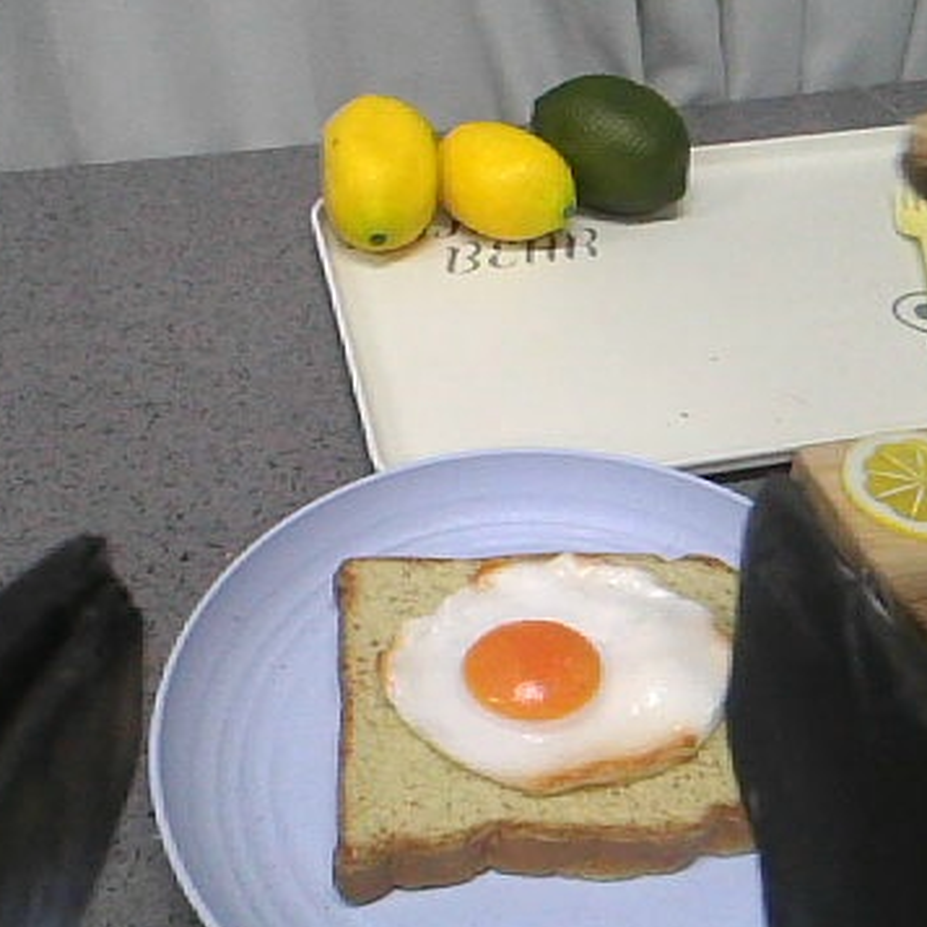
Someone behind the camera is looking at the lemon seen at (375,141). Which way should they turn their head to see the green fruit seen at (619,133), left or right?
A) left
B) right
B) right
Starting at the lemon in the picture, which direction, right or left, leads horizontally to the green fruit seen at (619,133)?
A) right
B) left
A) right
